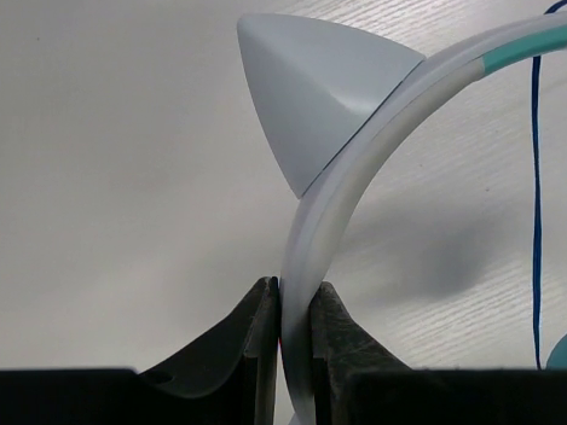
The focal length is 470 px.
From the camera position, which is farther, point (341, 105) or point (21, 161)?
point (21, 161)

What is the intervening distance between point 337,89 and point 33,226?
0.821 ft

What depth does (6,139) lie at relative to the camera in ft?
0.97

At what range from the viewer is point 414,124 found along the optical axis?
11.3cm

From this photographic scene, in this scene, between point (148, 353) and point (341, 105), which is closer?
point (341, 105)

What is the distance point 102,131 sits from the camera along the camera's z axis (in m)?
0.29

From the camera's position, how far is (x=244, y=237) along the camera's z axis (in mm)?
296

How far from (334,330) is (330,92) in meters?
0.06

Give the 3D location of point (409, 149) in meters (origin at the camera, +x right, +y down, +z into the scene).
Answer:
(0.078, -0.039, 0.291)

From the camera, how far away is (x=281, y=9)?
29.0 centimetres

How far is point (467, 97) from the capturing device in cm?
28.9

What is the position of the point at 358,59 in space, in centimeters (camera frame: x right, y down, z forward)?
(1.9, -3.8, 12.0)

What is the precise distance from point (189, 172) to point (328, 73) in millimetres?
190

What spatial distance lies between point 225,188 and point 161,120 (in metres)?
0.06

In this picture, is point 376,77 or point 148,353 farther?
point 148,353

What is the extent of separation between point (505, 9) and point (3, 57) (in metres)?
0.30

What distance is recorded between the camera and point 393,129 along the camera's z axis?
0.11m

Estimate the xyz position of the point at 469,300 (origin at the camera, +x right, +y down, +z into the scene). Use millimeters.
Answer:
(119, 56, 293)

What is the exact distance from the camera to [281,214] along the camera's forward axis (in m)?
0.29

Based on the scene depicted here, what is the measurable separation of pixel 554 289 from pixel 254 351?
10.70 inches

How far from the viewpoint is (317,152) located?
0.12 m
